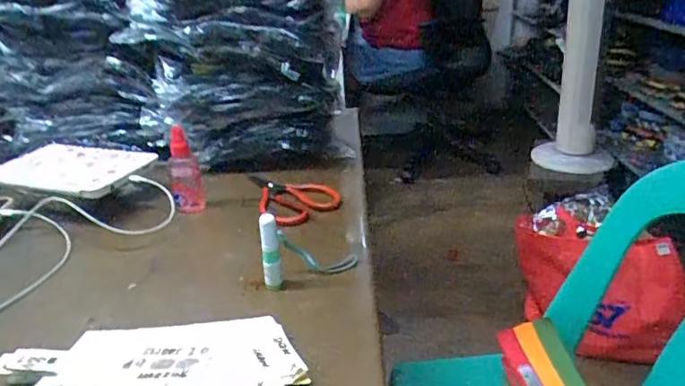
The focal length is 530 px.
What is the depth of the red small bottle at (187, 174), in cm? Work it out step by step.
Opposite edges: (174, 124), (193, 212)
Physical span ≈ 12.0 cm
Span in pixels = sqrt((193 - 174)^2 + (212 - 124)^2) = 90 px
Depth = focal length * physical span / span in pixels = 530 * 12.0 / 90 = 70.7 cm
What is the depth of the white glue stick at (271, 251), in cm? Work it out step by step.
Opposite edges: (267, 212), (274, 289)
Physical span ≈ 7.9 cm
Span in pixels = sqrt((274 - 267)^2 + (289 - 212)^2) = 77 px
Depth = focal length * physical span / span in pixels = 530 * 7.9 / 77 = 54.4 cm
